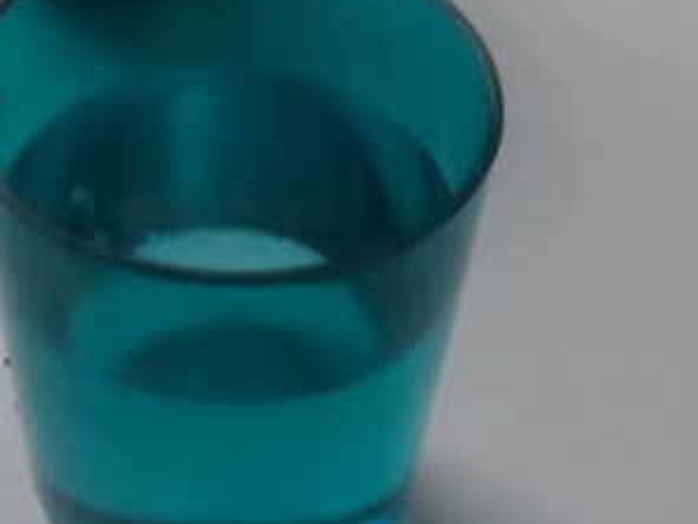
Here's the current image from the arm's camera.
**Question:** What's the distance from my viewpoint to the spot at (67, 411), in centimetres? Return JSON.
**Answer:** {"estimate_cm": 19.8}

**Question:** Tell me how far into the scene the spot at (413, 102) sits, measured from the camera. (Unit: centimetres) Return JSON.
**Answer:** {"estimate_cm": 22.0}

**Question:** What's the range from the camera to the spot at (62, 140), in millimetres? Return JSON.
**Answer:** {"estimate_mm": 211}

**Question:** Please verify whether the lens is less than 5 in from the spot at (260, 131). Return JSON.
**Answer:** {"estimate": false}

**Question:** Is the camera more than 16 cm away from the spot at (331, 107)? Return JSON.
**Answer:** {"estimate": true}

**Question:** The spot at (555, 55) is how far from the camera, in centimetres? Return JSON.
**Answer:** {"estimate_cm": 34.6}

